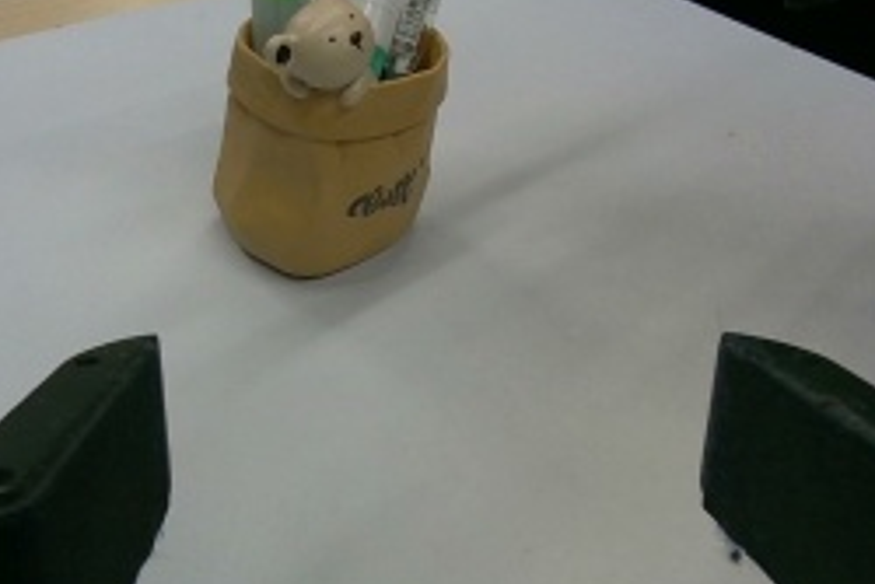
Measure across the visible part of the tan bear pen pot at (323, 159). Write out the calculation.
Real span ≈ 7.5 cm
Opposite edges: (222, 149), (429, 153)
Span in pixels = √((429 − 222)² + (153 − 149)²) = 207 px
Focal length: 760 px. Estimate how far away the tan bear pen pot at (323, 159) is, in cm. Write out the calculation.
Distance = focal length × real span ÷ span in pixels = 760 × 7.5 ÷ 207 = 27.5 cm
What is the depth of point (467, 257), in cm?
31.2
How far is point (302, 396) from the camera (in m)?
0.249
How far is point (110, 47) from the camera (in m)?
0.398
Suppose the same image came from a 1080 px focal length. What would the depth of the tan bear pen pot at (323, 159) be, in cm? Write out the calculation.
Distance = focal length × real span ÷ span in pixels = 1080 × 7.5 ÷ 207 = 39.1 cm
